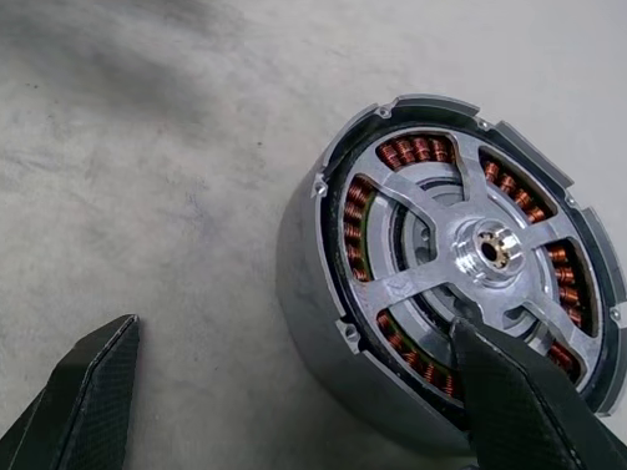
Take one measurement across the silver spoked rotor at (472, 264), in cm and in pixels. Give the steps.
Actual span ≈ 8.4 cm
Edges: (284, 315), (603, 229)
Span in pixels = √((603 - 284)² + (315 - 229)²) = 330 px
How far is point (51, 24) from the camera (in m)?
0.137
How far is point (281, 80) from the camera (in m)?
0.158
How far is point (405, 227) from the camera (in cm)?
10.9
